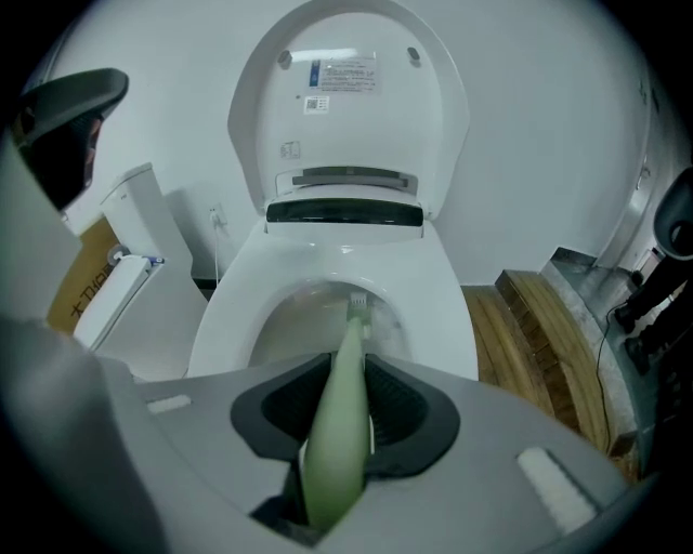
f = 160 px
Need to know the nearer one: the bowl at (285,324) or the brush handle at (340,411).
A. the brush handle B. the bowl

A

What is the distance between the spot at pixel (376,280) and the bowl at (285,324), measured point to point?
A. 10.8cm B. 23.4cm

B

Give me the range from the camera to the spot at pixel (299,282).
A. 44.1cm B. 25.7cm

B

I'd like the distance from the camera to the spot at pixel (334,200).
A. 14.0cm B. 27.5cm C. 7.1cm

B

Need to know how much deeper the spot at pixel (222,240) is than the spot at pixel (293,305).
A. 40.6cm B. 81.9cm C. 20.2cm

C

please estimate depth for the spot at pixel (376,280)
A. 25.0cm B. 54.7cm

A

